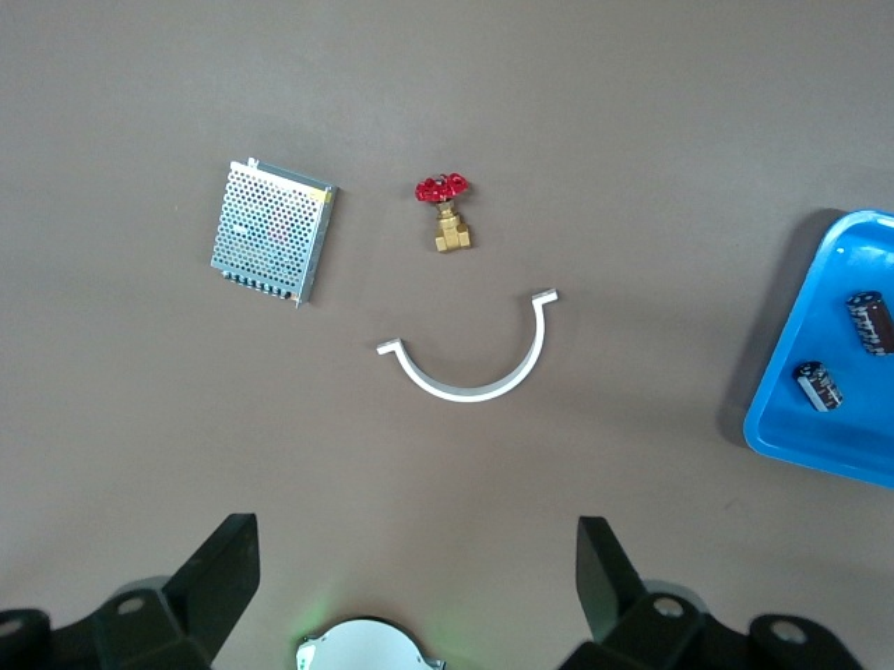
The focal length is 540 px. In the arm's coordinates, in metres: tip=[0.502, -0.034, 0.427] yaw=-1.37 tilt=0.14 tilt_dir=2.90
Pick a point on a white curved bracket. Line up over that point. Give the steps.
White curved bracket: pixel (457, 394)
Where the gripper would land: (466, 311)
Gap right in the picture ≈ -0.011 m
Gap up in the picture ≈ -0.090 m
Picture right, in the arm's axes = (cos(yaw), sin(yaw)) = (cos(-1.37), sin(-1.37)) = (0.199, -0.980)
Picture up, in the arm's axes = (-sin(yaw), cos(yaw)) = (0.980, 0.199)
Move = gap right * picture right + gap up * picture up = -0.011 * (0.199, -0.980) + (-0.090) * (0.980, 0.199) = (-0.090, -0.007) m
Target = tip + move = (0.502, -0.034) + (-0.090, -0.007) = (0.412, -0.041) m
Length of the move = sqrt((-0.090)^2 + (-0.007)^2) = 0.090 m
Lined up before moving (within 0.02 m)? 0.090 >= 0.02, so no
